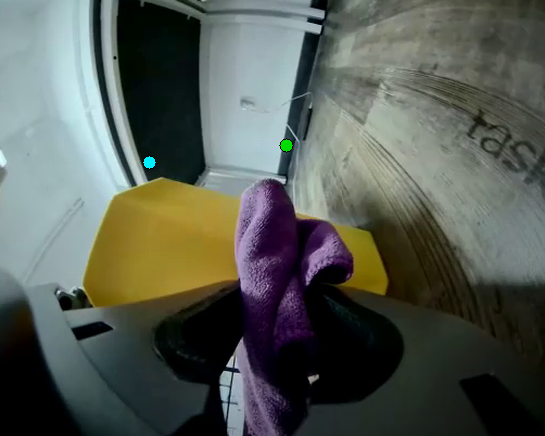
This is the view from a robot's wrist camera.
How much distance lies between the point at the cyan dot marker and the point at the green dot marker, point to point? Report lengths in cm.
The actual distance between the point at the cyan dot marker and the point at the green dot marker is close to 90.6 centimetres.
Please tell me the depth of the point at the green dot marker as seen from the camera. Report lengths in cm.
The z-distance from the camera to the point at the green dot marker is 115.8 centimetres.
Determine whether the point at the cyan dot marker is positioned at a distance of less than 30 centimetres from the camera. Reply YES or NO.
NO
